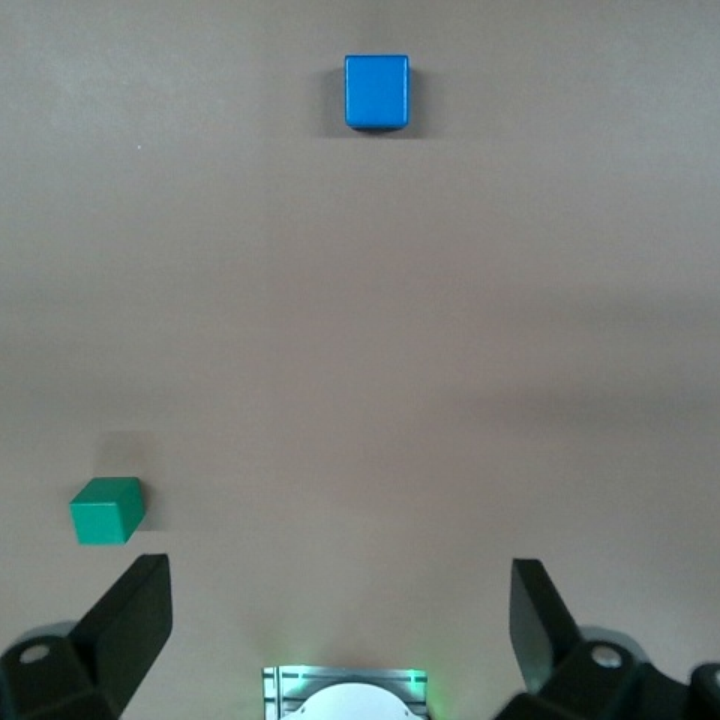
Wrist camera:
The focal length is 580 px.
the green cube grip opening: 0.070 m
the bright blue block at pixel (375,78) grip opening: 0.048 m
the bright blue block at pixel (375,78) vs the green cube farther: the green cube
